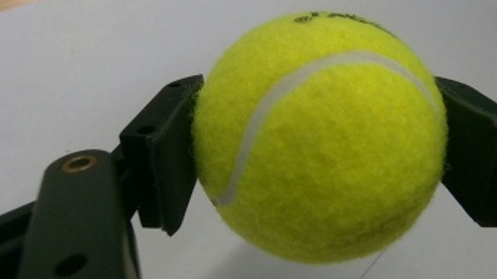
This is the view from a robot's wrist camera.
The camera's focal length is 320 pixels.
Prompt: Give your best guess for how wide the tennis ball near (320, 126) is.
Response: Just about 64 millimeters.

